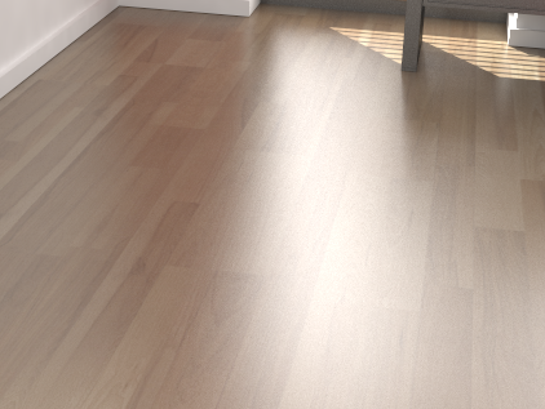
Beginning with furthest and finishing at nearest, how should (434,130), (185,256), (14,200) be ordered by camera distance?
(434,130)
(14,200)
(185,256)

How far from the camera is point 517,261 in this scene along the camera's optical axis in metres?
2.45

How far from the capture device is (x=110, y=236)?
98.1 inches

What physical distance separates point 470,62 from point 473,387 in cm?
203

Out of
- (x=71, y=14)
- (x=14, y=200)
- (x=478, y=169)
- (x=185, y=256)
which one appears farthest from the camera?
(x=71, y=14)

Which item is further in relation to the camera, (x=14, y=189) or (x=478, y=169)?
(x=478, y=169)

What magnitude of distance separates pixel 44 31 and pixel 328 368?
199cm

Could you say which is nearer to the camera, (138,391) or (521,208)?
(138,391)

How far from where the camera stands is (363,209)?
8.76 ft

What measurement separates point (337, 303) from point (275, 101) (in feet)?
4.06

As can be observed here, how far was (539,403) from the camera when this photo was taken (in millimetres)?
1946

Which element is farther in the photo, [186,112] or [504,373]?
[186,112]

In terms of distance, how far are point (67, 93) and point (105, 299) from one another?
127 centimetres

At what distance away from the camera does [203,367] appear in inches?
79.6

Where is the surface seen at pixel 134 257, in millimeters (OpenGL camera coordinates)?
(-285, -109, -2405)

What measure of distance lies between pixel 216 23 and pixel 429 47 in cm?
78

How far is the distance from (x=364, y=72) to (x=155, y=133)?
0.88m

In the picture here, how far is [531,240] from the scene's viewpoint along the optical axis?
8.35ft

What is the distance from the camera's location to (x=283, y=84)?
3523mm

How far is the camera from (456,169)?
2.92 meters

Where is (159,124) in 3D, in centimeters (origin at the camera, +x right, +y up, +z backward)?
(-31, 22, -315)

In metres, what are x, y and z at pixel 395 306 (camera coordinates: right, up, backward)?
(0.24, -0.20, -2.25)

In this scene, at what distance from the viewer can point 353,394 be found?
6.42ft
